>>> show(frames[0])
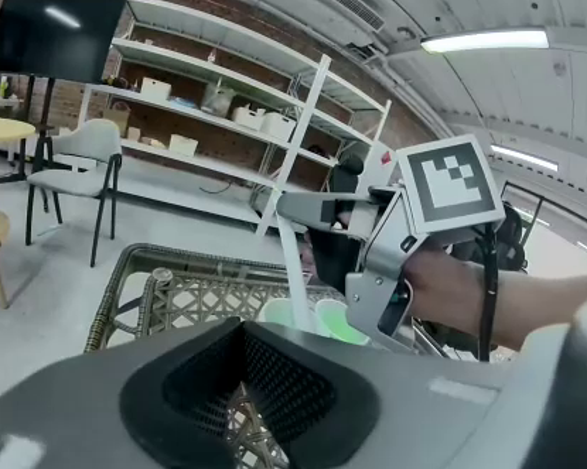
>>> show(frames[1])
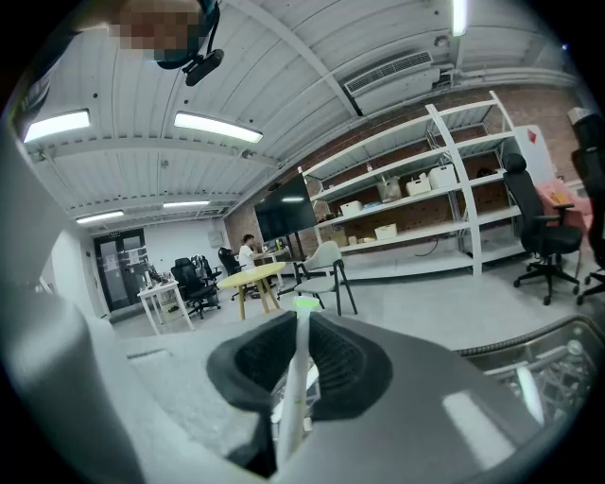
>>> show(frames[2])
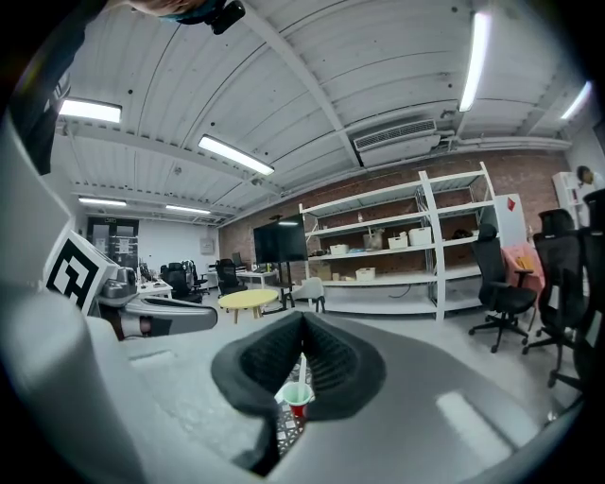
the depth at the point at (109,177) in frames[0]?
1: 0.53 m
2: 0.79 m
2
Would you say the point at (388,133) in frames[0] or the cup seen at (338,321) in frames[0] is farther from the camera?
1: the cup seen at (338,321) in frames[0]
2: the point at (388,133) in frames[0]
2
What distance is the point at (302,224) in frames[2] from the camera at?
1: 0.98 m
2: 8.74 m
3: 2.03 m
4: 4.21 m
3
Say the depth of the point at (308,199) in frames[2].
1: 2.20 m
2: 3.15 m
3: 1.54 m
2
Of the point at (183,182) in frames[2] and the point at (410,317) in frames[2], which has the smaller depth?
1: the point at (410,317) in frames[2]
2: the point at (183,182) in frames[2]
1
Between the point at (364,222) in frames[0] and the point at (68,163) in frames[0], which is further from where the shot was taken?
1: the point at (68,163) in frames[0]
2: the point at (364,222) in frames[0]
1
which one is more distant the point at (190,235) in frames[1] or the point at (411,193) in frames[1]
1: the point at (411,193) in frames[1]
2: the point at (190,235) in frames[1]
2
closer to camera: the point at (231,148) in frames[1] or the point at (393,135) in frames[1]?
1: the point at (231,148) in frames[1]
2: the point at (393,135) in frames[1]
2
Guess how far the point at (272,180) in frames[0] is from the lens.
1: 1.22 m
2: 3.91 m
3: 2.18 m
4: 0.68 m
3
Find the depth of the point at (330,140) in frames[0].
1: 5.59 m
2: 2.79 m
2
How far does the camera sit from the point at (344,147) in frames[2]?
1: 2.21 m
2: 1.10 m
1
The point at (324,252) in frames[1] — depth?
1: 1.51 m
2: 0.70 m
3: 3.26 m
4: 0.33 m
1
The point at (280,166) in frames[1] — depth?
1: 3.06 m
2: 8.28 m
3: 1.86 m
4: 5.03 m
1
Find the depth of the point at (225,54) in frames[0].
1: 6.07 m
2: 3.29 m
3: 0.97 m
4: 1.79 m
4
